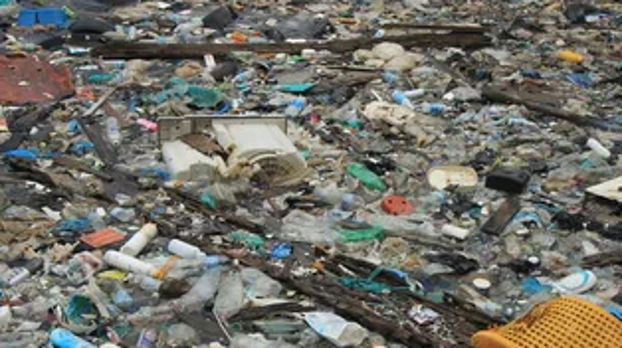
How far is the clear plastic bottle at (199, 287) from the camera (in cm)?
418.2
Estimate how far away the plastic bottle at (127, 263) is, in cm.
434.4
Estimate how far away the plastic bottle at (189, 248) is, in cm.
450.4
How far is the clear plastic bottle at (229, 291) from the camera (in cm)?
416.6
